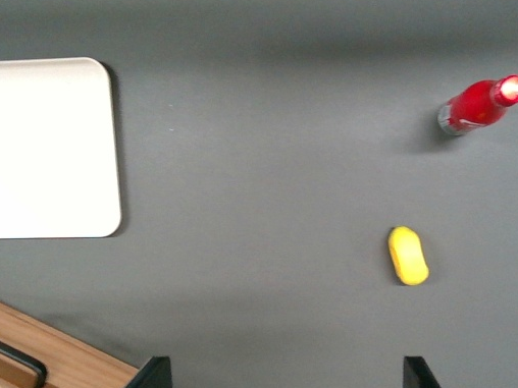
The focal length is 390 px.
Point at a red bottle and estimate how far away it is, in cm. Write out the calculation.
Position in the image: (480, 106)
Edges: (474, 85), (493, 122)
Span in pixels = sqrt((493 - 474)**2 + (122 - 85)**2) = 42 px
Physical span ~ 4.6 cm
Distance = focal length * physical span / span in pixels = 390 * 4.6 / 42 = 42.7 cm
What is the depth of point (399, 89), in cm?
55.7
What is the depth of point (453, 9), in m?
0.542
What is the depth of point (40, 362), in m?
0.536
